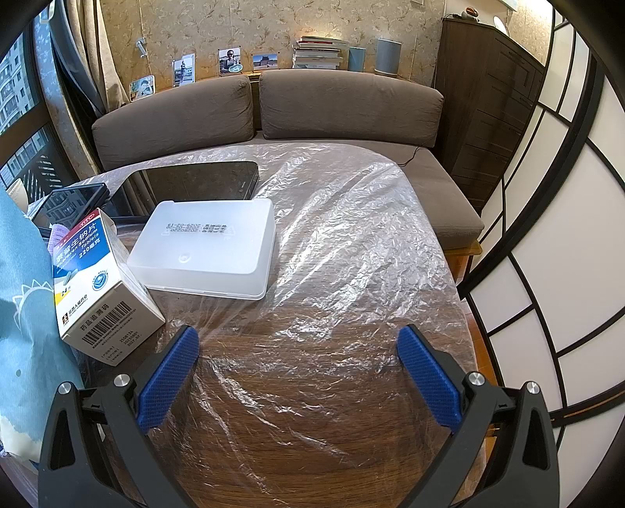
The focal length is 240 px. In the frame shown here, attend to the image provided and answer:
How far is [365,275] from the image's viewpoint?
0.134 meters

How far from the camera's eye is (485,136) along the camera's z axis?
0.865 m

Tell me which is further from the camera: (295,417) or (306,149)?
(306,149)

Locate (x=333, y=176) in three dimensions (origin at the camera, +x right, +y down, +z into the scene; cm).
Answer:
(2.6, -7.2, 18.9)

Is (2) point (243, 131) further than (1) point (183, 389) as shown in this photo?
Yes

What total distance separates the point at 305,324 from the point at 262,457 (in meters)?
0.069

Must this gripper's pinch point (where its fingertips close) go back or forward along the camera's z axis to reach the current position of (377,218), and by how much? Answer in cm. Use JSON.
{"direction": "forward", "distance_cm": 3.2}

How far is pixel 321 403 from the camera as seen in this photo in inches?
3.75

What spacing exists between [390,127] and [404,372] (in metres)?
1.230

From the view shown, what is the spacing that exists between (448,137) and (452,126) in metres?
0.074

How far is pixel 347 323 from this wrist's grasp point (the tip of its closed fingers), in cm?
2.5

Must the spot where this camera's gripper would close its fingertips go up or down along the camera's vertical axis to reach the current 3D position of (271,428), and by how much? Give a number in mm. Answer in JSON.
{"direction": "down", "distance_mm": 37}

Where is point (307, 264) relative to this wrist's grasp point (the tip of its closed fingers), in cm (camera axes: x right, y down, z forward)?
(0.3, -3.6, 0.9)

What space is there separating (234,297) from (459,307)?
0.132 meters

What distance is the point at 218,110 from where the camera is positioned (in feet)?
2.954

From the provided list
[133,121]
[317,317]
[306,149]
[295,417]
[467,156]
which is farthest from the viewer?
[467,156]

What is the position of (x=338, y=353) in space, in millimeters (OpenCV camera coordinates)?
(18, 43, 109)

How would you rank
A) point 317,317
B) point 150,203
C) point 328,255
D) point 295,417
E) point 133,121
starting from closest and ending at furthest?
point 295,417
point 317,317
point 328,255
point 150,203
point 133,121

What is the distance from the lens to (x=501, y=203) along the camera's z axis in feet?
2.714

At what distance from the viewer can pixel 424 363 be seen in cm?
8.0

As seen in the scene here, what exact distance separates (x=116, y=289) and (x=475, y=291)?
44.90 inches

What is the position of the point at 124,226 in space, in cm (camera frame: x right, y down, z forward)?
(-14.6, -3.0, 15.9)

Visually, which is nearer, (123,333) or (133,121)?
(123,333)

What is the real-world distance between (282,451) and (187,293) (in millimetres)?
97

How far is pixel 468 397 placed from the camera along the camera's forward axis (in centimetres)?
5.5

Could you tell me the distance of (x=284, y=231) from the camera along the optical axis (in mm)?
153

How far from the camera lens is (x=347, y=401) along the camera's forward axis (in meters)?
0.095
